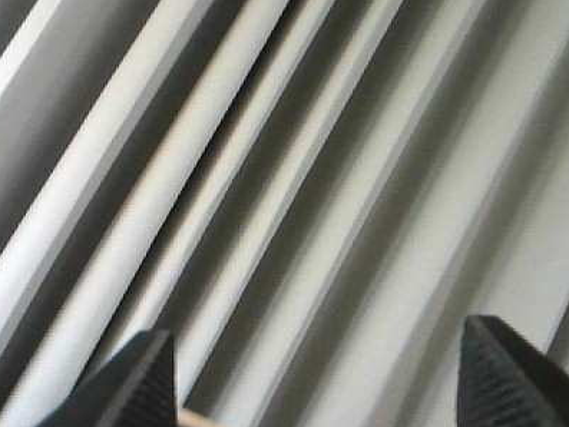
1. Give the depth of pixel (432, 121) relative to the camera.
0.877 meters
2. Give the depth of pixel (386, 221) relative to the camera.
0.878 meters
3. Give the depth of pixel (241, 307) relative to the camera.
0.852 meters
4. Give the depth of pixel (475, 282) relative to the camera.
0.884 meters
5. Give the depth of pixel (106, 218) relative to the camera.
0.832 meters
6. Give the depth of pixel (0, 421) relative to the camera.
0.788 meters
